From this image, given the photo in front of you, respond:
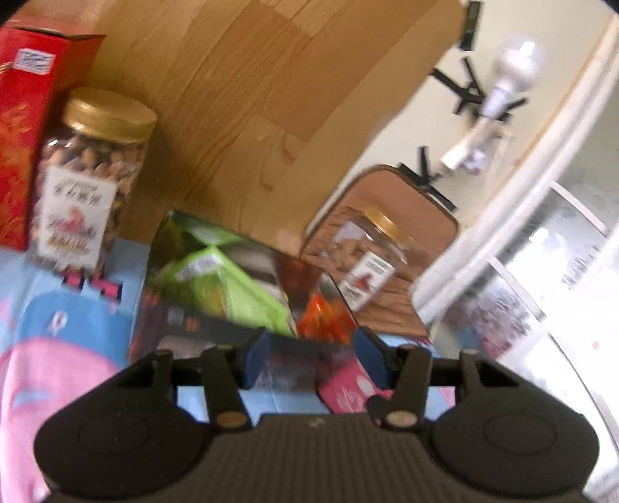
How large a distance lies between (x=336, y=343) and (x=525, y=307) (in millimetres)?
562

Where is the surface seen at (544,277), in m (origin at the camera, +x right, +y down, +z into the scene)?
(0.533, 0.028, 0.517)

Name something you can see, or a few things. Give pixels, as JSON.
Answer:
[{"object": "orange-red snack packet", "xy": [325, 317]}, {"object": "green packet", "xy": [228, 286]}, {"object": "red carton", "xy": [23, 128]}, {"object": "open dark box", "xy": [201, 294]}]

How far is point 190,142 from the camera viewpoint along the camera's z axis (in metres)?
0.298

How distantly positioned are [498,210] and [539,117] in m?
0.278

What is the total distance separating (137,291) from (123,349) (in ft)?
0.238

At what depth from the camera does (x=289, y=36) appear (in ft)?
0.807

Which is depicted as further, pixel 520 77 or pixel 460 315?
pixel 460 315

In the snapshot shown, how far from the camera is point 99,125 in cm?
14.3

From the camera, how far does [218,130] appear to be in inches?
11.90

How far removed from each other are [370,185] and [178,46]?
1.105 ft

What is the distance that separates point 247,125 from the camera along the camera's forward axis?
313mm

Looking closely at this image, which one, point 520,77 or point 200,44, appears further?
point 520,77

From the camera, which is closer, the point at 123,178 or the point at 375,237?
the point at 123,178

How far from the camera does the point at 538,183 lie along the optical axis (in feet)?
1.787

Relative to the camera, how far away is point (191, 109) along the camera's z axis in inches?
10.62

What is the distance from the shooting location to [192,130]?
28.9 centimetres

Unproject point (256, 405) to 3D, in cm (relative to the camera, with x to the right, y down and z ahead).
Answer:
(-5.3, 12.4, 23.0)
